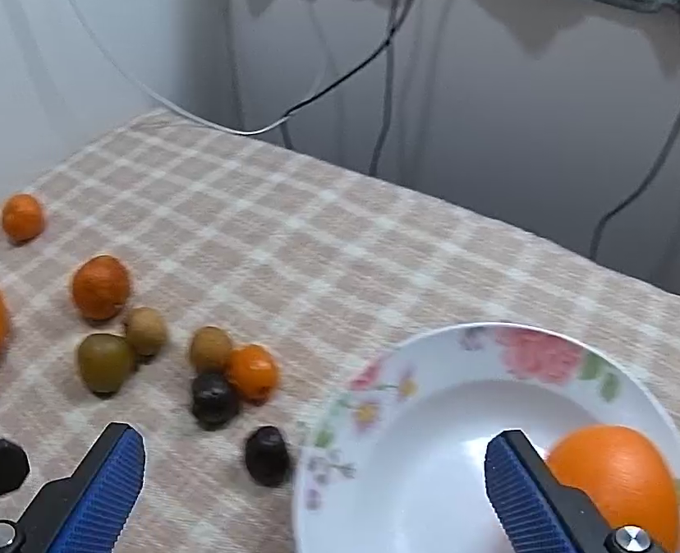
Looking at this photo, what's the depth of the spot at pixel (253, 541)? Report lengths in inches. Answer in a sentence.
The distance between the lens and the spot at pixel (253, 541) is 8in.

How far apart, point to point, are the spot at pixel (93, 343) and the spot at pixel (100, 189)? Report lengths in inches. Answer in a sentence.
The 3D distance between the spot at pixel (93, 343) and the spot at pixel (100, 189) comes to 8in.

How far back is the spot at pixel (100, 189) relative to the spot at pixel (274, 434), as seen by the camera? Report lengths in inches. Answer in a sentence.
How much farther the spot at pixel (100, 189) is than the spot at pixel (274, 434) from the camera: 7in.

Quick one: depth of the spot at pixel (196, 449)? Report lengths in inches. Answer in a sentence.
Measured from the camera, the spot at pixel (196, 449) is 9in away.

distance from the spot at pixel (96, 25) to the spot at pixel (274, 434)? Report lengths in inches. Answer in a sentence.
As the crow flies, the spot at pixel (96, 25) to the spot at pixel (274, 434) is 17in.

How far from the camera would you say the spot at pixel (96, 25) is? Report lengths in inches. Answer in a sentence.
The spot at pixel (96, 25) lies at roughly 16in from the camera.

Range to the spot at pixel (428, 124)? Report lengths in inches. Answer in a sentence.
From where the picture was taken, the spot at pixel (428, 124) is about 20in away.

distance camera the spot at pixel (93, 343)
Report lengths in inches. Answer in a sentence.
The photo places the spot at pixel (93, 343) at a depth of 10in.

